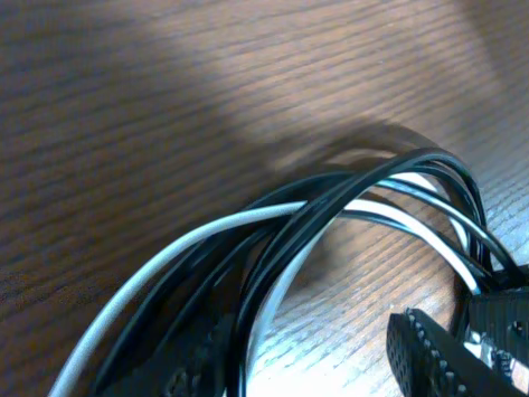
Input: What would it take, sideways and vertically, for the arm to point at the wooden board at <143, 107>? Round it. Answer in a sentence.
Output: 2in left and 2in up should do it.
